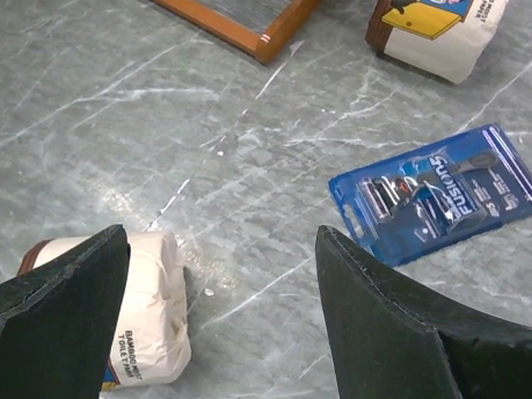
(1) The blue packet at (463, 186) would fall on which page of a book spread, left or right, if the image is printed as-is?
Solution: right
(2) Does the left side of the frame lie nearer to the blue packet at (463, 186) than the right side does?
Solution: no
